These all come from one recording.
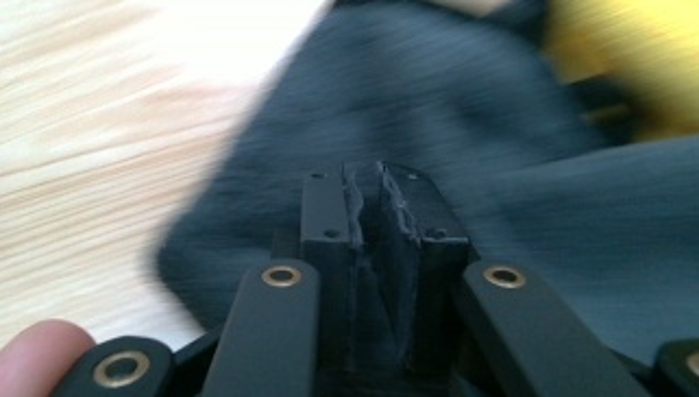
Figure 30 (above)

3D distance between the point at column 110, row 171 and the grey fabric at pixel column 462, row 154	0.10 m
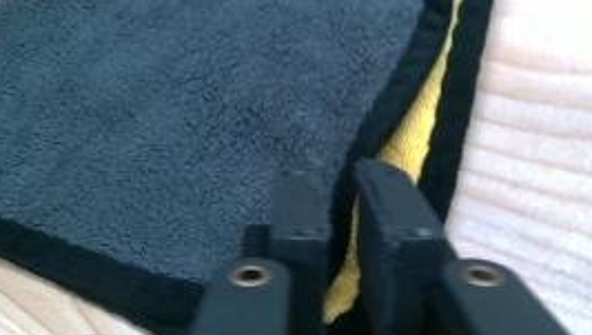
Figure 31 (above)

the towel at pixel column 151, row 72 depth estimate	0.16 m
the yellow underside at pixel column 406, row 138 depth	0.12 m
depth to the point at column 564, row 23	0.14 m
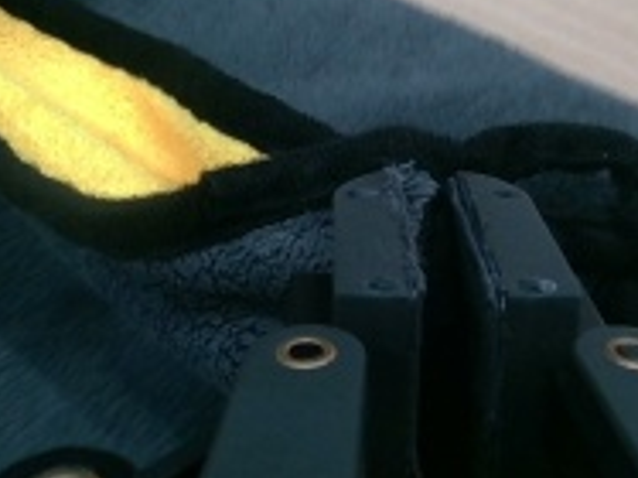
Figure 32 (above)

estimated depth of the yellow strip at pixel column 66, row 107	0.17 m
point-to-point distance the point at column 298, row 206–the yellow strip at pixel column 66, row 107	0.08 m
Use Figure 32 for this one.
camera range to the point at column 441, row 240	0.10 m
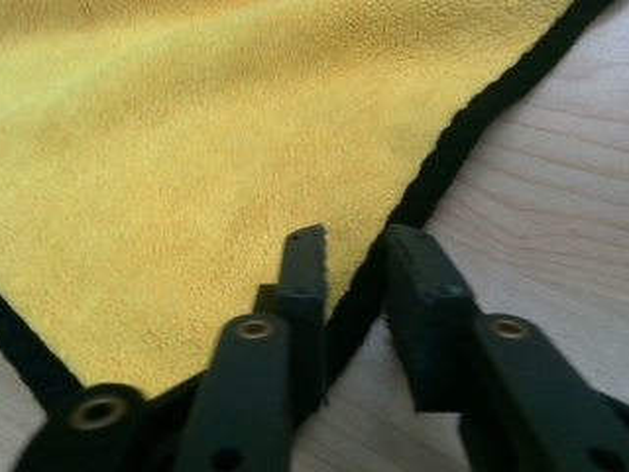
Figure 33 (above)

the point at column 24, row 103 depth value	0.16 m
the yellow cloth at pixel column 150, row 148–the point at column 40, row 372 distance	0.07 m
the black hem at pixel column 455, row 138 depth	0.12 m
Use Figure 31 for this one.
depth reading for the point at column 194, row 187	0.13 m
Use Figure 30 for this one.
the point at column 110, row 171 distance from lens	0.14 m
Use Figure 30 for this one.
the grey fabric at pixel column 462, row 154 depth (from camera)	0.13 m
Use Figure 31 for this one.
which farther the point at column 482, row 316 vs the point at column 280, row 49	the point at column 280, row 49
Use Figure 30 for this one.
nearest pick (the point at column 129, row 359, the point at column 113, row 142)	the point at column 129, row 359
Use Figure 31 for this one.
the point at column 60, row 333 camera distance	0.13 m
